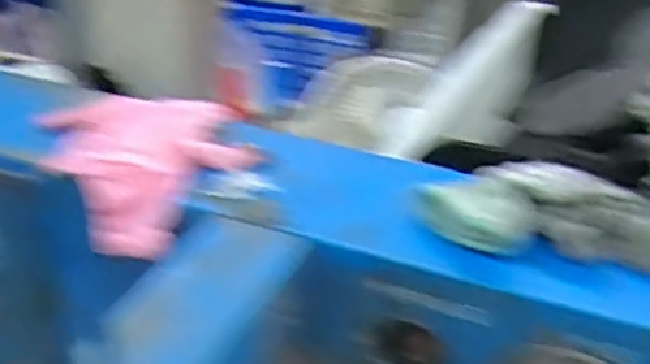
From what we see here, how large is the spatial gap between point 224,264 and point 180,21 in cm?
74.0

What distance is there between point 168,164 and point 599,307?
250 millimetres

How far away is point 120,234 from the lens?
42.4 centimetres

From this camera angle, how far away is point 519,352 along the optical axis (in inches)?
15.95

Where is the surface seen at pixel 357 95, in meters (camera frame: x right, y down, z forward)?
(0.036, -0.097, 0.868)

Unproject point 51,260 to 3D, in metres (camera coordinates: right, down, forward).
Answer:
(-0.079, 0.023, 0.225)

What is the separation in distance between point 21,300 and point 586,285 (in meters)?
0.28

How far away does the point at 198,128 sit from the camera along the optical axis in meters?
0.50

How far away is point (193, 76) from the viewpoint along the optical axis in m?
1.20

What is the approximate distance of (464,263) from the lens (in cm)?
40.7

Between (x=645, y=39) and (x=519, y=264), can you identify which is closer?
(x=519, y=264)

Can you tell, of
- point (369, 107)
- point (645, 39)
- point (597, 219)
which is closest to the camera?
point (597, 219)

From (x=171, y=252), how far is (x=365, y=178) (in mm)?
118

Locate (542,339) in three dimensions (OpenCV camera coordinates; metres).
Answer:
(0.112, 0.081, 0.398)

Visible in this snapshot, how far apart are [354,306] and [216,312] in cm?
8.8

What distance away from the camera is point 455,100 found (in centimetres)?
66.9

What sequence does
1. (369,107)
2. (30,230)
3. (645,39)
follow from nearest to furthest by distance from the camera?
1. (30,230)
2. (645,39)
3. (369,107)

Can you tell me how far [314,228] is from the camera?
0.43m

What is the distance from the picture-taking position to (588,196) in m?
0.42

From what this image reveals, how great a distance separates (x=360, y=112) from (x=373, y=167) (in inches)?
16.31

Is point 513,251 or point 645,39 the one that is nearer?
point 513,251

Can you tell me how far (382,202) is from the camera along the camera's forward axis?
0.44 metres

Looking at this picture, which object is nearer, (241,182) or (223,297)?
(223,297)
